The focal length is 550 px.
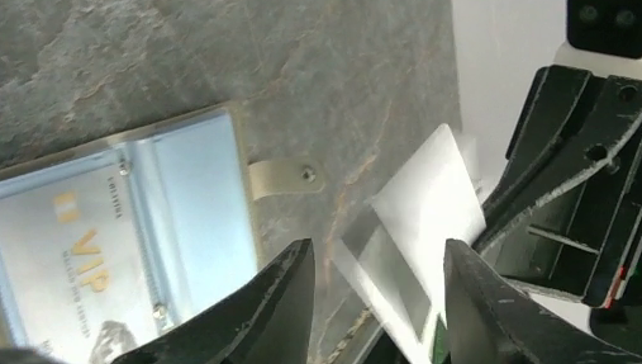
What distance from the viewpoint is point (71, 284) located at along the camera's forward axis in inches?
9.02

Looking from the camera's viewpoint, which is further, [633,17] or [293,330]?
[633,17]

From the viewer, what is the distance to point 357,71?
17.28 inches

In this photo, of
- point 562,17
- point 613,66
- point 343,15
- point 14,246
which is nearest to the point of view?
point 14,246

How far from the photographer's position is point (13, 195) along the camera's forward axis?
0.685 ft

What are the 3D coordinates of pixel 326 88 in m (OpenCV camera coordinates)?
(0.005, -0.068, 0.401)

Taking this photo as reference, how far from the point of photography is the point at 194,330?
3.55 inches

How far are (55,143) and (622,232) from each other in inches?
9.43

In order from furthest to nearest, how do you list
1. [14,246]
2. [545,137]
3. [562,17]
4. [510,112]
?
1. [510,112]
2. [562,17]
3. [545,137]
4. [14,246]

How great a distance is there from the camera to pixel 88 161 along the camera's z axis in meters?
0.233

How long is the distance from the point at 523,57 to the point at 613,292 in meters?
0.446

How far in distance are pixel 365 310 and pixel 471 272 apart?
371 millimetres

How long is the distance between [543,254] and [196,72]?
0.194 meters

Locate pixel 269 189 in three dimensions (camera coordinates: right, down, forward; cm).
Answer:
(-3.0, 0.5, 33.8)

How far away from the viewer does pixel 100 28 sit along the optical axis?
0.808 feet

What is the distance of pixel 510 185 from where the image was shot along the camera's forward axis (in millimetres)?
212

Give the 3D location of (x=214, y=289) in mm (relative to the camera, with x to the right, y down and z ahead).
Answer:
(-54, 56, 294)

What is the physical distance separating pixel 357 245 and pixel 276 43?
0.751ft

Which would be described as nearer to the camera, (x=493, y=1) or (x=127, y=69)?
(x=127, y=69)

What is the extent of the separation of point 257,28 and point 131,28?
0.298 ft

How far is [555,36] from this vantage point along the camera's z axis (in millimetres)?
588

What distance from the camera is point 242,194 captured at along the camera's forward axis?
307mm

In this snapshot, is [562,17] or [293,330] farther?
[562,17]
